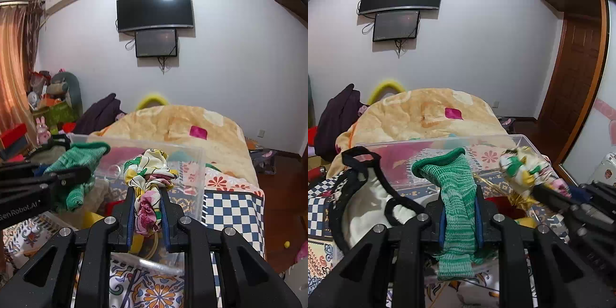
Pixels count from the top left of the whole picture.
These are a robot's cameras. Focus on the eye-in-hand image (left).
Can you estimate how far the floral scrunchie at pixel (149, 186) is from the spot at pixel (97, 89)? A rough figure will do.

roughly 1.7 meters

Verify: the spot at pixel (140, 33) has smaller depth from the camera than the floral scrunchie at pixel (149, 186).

no

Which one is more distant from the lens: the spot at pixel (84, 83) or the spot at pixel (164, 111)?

the spot at pixel (84, 83)

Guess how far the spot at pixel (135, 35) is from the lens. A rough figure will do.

roughly 1.1 meters

